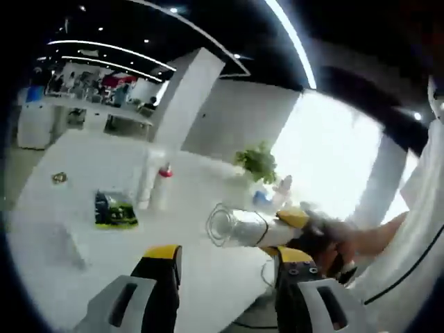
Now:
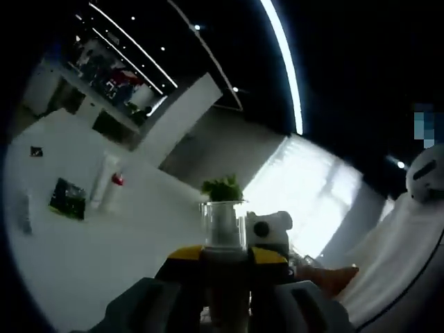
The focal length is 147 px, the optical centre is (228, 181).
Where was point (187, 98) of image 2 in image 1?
[191, 76]
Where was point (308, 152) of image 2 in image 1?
[325, 107]
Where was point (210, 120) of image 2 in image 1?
[220, 92]
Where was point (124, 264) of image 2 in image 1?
[196, 255]
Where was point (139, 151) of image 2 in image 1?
[159, 139]
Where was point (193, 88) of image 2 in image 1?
[194, 65]
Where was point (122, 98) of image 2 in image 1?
[122, 98]
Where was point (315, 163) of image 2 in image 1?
[334, 116]
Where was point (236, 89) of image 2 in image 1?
[237, 56]
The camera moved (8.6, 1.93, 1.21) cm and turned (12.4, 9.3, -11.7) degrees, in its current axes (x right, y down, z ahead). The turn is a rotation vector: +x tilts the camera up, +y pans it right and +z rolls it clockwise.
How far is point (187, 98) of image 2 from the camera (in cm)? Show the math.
Same point in image 1: (191, 76)
Lens distortion: too large to triangulate
Depth by eye ~ 236.8 cm
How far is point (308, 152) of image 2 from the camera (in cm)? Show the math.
Same point in image 1: (325, 107)
Lens distortion: too large to triangulate
Depth by eye ~ 235.8 cm
